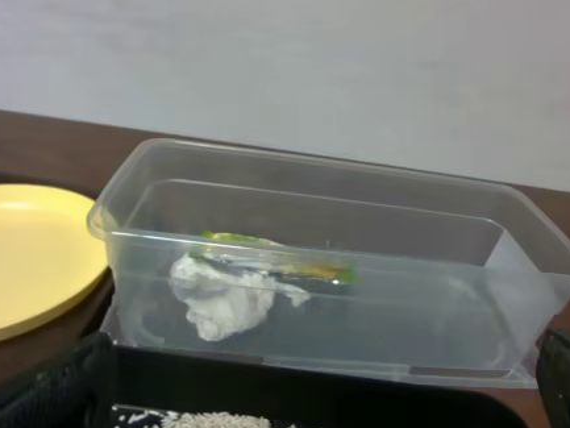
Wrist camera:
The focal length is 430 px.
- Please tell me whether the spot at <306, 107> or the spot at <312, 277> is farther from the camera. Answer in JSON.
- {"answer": "spot at <306, 107>"}
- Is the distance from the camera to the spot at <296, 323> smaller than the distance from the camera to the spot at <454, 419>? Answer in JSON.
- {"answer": false}
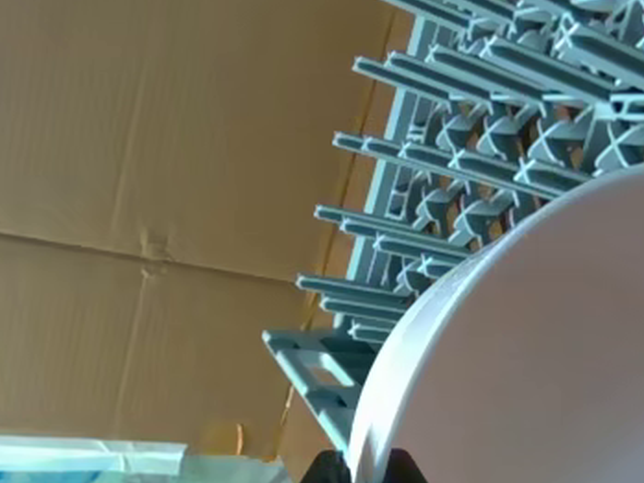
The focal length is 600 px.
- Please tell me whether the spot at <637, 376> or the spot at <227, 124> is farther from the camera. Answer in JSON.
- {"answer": "spot at <227, 124>"}
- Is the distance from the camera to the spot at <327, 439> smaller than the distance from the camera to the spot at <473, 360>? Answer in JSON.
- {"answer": false}
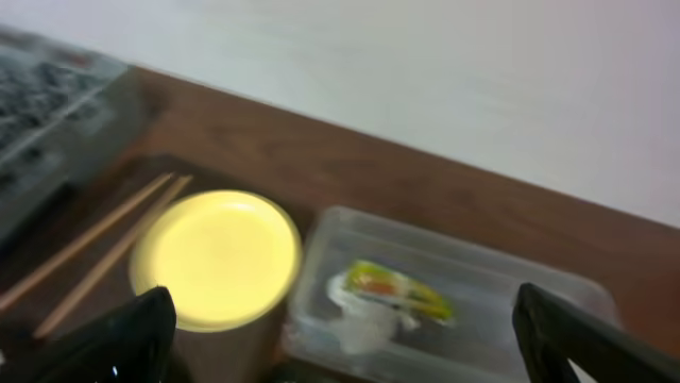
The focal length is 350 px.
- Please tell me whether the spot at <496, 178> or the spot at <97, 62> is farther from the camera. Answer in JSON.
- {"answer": "spot at <496, 178>"}
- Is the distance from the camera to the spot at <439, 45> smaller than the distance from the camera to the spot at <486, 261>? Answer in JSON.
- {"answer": false}
